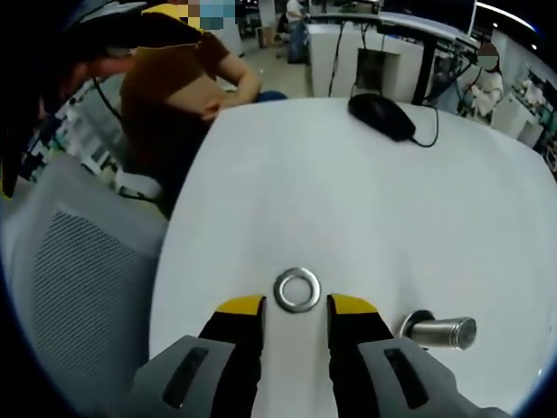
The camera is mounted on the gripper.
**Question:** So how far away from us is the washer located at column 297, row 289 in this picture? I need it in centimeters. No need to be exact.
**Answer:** The depth of the washer located at column 297, row 289 is 14 centimeters.

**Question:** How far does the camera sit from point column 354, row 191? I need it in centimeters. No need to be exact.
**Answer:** Looking through the camera, point column 354, row 191 is about 18 centimeters away.

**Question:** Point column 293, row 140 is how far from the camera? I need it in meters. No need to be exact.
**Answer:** The estimated depth of point column 293, row 140 from the camera is 0.23 meters.

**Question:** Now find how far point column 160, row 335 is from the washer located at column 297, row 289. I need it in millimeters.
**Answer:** The segment joining the washer located at column 297, row 289 and point column 160, row 335 has a length of 141 millimeters.

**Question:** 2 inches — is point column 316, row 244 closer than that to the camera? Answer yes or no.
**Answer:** No

